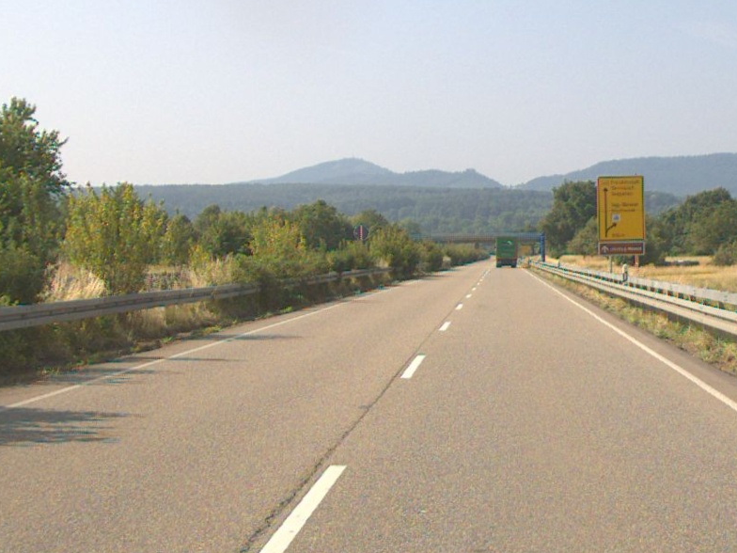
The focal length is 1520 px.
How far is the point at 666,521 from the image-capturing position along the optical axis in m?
8.77

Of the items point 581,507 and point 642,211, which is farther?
point 642,211

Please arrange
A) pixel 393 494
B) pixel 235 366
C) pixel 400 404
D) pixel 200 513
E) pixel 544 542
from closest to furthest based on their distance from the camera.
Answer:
pixel 544 542, pixel 200 513, pixel 393 494, pixel 400 404, pixel 235 366

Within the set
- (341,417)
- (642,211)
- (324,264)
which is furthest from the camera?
(642,211)

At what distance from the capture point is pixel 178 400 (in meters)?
16.2

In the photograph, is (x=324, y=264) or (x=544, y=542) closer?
(x=544, y=542)

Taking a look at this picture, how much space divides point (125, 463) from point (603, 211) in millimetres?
67596

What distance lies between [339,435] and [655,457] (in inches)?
113

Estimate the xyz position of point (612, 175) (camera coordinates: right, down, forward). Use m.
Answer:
(12.56, -4.94, 77.36)

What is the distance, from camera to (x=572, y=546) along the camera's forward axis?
8.00 metres

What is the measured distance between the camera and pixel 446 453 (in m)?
11.9

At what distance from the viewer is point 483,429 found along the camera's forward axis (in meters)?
13.4

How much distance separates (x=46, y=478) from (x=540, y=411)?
5.61 m

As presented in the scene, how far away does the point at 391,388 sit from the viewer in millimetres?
17515

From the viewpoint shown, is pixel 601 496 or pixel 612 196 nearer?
pixel 601 496

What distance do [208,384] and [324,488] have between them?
8.00 m

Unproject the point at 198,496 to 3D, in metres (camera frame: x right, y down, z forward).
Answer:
(-1.07, 1.33, 9.83)

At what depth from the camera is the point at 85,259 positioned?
2833 centimetres

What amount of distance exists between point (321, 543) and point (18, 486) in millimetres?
2841

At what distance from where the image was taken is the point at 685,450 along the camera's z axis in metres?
11.8

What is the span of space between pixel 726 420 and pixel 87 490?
631cm

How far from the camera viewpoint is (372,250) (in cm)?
7611

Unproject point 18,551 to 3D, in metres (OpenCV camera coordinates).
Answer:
(-1.79, 1.35, 8.12)
